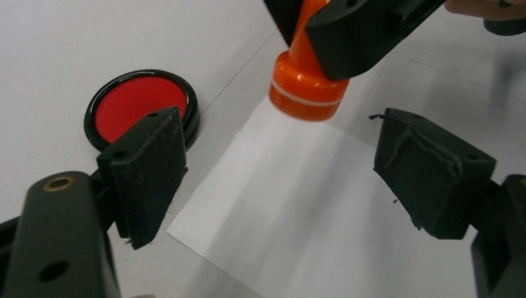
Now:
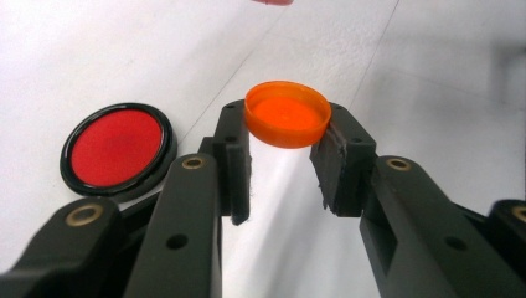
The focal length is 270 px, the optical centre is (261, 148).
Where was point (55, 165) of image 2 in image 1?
[77, 125]
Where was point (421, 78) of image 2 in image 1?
[438, 70]
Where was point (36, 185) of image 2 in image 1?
[58, 143]
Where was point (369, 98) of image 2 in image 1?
[387, 85]
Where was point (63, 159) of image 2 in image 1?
[88, 119]
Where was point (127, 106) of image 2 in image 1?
[151, 72]
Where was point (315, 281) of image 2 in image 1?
[332, 249]
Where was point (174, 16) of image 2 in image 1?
out of view
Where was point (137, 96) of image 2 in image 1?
[160, 64]
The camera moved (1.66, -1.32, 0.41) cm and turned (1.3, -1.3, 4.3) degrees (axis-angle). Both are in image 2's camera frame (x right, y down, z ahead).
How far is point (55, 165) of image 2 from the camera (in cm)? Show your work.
In image 1: (77, 125)
Lens distortion: small
Without the rotation = (77, 125) rotated by (-1.3, 1.3, -4.3) degrees = (85, 145)
Shift in x = 85 − 55 = 30 px
Pixels from centre = 85 − 261 = -176 px
Depth = (focal length × move right − pixels from centre × move ahead) ÷ shift = (270 × 1.66 − (-176) × 0.41) ÷ 30 = (448.2 − (-72.16)) ÷ 30 = 520.36 ÷ 30 = 17.3 cm
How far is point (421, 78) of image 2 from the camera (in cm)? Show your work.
In image 1: (438, 70)
Lens distortion: small
Without the rotation = (438, 70) rotated by (-1.3, 1.3, -4.3) degrees = (439, 62)
Shift in x = 439 − 421 = 18 px
Pixels from centre = 439 − 261 = 178 px
Depth = (focal length × move right − pixels from centre × move ahead) ÷ shift = (270 × 1.66 − 178 × 0.41) ÷ 18 = (448.2 − 72.98) ÷ 18 = 375.22 ÷ 18 = 20.8 cm
